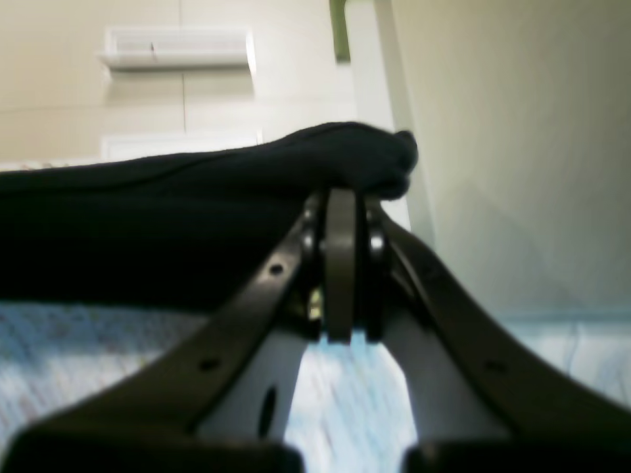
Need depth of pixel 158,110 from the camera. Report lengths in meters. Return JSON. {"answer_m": 0.600}
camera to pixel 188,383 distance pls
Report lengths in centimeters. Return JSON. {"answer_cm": 5.5}
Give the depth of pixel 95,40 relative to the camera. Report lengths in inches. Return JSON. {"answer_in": 24.5}
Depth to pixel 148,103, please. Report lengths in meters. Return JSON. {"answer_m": 0.601}
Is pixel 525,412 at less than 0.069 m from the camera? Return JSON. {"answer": true}
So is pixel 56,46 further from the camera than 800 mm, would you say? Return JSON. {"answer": false}
